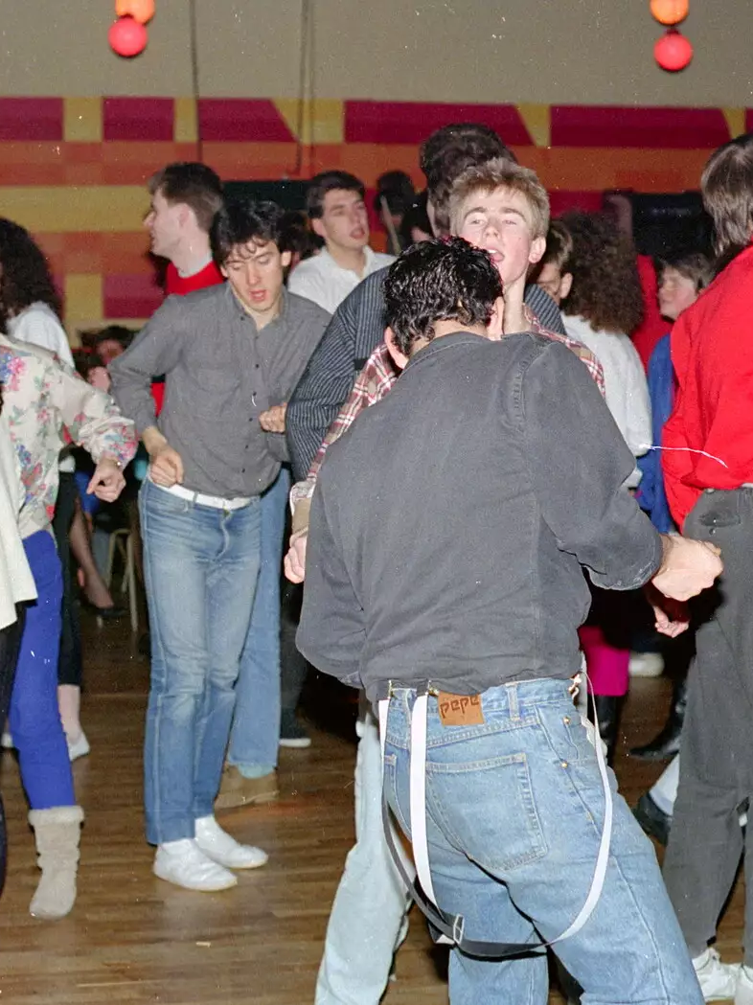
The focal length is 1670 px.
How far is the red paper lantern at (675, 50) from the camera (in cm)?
996.9
